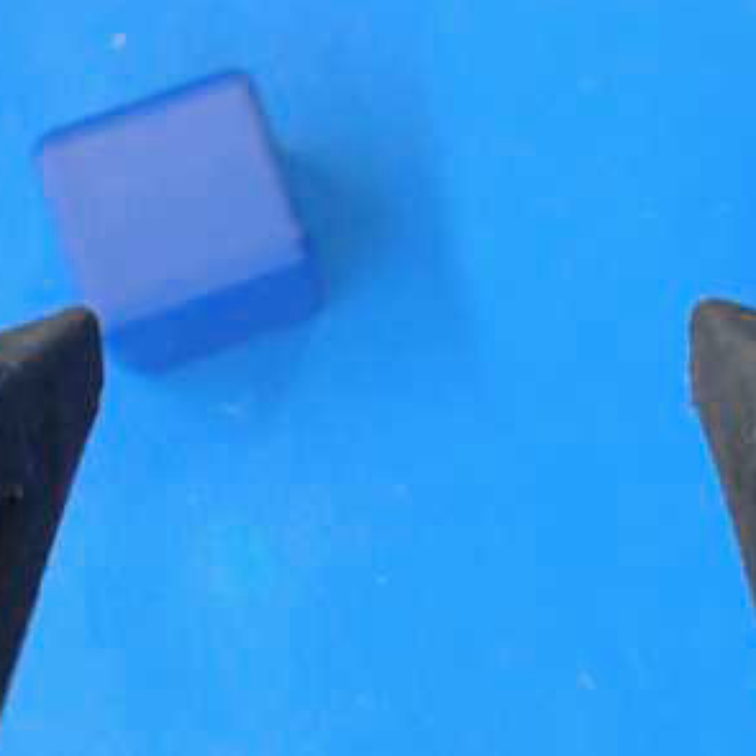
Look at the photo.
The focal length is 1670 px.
<question>Not the length, the width: how wide is the block?
A) 3.9 centimeters
B) 1.3 centimeters
C) 2.2 centimeters</question>
<answer>A</answer>
<question>distance from camera to the block?
A) 75.6 centimeters
B) 16.8 centimeters
C) 45.8 centimeters
D) 27.7 centimeters</question>
<answer>D</answer>
